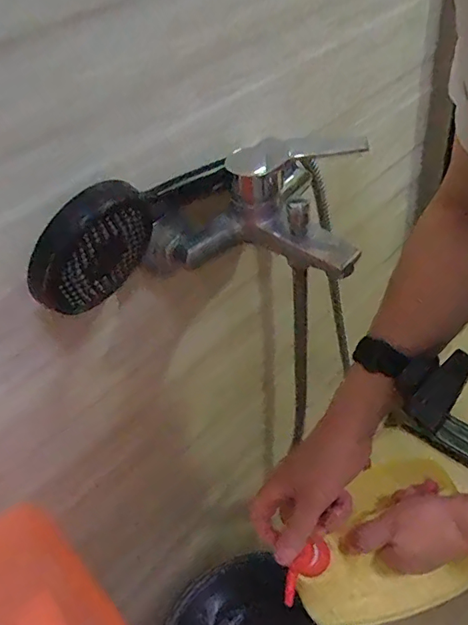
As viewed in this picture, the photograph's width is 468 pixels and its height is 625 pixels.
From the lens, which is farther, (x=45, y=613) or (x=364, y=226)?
(x=364, y=226)

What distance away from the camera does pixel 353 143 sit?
61.8cm

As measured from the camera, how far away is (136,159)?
394 mm

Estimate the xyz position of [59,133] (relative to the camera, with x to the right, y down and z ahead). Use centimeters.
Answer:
(-12.3, -12.5, 34.0)

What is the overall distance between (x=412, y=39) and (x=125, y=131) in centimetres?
44.1

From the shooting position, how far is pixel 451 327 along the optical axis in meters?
0.43

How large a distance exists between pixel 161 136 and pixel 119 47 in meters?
0.07

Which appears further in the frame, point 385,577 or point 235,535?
point 235,535

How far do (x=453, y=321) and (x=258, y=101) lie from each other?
0.27 meters

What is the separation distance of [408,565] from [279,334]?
349mm

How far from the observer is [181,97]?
40.1cm

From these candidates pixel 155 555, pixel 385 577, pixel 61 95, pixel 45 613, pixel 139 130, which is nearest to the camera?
pixel 45 613

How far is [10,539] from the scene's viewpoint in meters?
0.30

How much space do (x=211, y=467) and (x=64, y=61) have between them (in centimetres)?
55.4

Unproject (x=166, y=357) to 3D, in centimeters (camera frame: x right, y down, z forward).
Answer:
(-7.3, 4.9, 52.6)

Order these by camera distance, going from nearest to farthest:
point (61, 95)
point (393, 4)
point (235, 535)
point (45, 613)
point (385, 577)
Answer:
point (45, 613) → point (61, 95) → point (385, 577) → point (393, 4) → point (235, 535)

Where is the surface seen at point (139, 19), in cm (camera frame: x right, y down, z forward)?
(-6.7, -20.8, 34.4)

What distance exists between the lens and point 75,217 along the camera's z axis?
0.32 metres

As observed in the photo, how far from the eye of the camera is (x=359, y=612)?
47.4 cm

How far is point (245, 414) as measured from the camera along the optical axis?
71.1 cm

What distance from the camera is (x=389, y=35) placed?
57.3 cm

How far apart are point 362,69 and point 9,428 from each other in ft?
1.75

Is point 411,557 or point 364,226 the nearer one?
point 411,557
